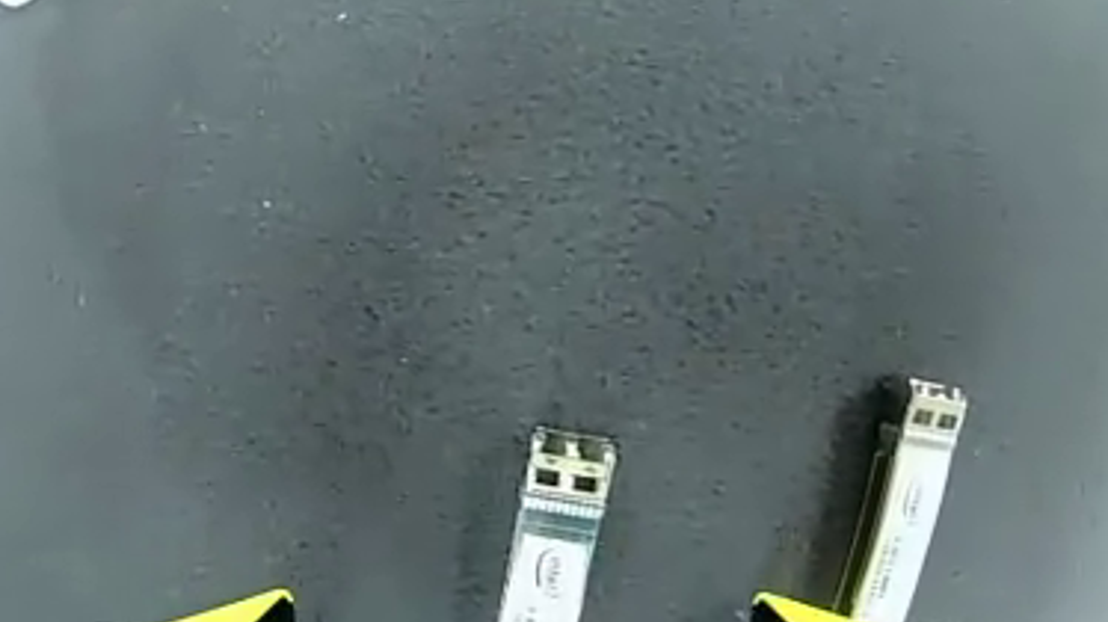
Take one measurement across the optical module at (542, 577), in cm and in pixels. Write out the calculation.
Real size ≈ 1.4 cm
Edges: (506, 571), (585, 586)
Size in the image = √((585 − 506)² + (586 − 571)²) = 80 px
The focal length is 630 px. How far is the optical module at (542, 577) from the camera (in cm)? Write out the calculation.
Depth = focal length × real size ÷ size in the image = 630 × 1.4 ÷ 80 = 11.0 cm
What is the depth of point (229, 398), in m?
0.11
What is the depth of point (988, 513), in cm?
10.8
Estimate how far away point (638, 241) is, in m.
0.11
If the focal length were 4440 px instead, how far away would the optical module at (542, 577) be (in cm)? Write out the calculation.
Depth = focal length × real size ÷ size in the image = 4440 × 1.4 ÷ 80 = 77.7 cm
